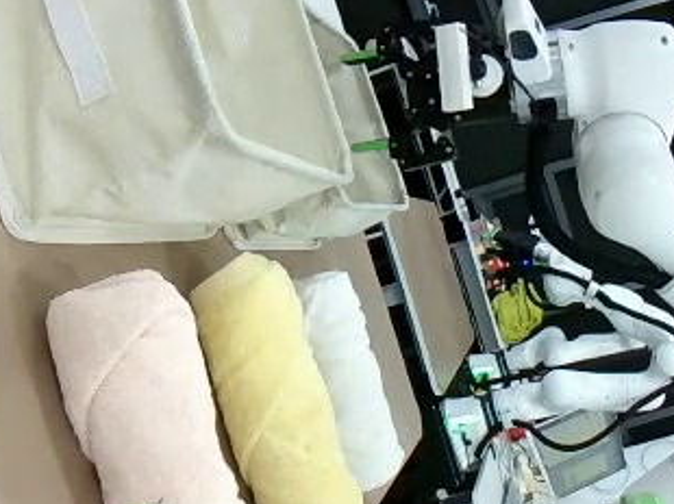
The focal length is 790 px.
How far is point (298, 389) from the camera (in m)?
0.573
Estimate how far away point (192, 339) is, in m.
0.418
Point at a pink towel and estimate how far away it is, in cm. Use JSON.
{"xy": [159, 420], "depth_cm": 37.6}
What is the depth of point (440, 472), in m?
2.045
